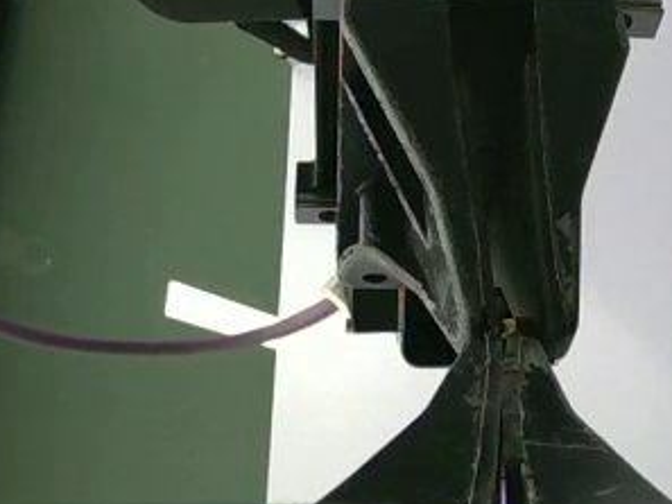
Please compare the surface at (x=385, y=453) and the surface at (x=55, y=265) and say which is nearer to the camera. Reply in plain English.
Between the surface at (x=385, y=453) and the surface at (x=55, y=265), the lens is nearest to the surface at (x=385, y=453).
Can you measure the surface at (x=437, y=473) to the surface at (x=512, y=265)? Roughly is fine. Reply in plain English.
The surface at (x=512, y=265) lies at a distance from the surface at (x=437, y=473) of about 7 centimeters.
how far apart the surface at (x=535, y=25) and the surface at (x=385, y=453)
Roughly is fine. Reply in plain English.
Straight-line distance, the surface at (x=535, y=25) to the surface at (x=385, y=453): 11 centimeters.
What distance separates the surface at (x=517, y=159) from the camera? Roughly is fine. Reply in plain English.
The z-distance from the camera to the surface at (x=517, y=159) is 16 centimeters.
